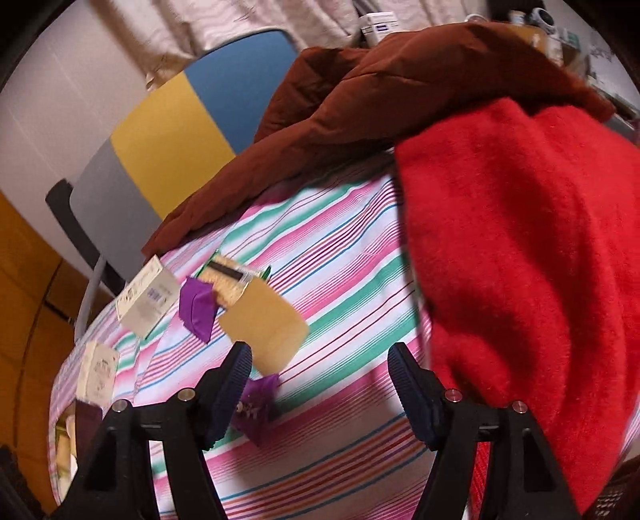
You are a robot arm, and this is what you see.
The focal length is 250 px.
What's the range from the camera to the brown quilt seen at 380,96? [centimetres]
17.2 cm.

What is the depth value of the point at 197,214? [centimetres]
31.0 cm.

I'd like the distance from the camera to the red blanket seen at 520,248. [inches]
3.9 in.

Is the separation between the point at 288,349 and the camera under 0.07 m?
No.

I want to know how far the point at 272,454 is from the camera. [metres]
0.147 m.

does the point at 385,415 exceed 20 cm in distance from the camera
No.

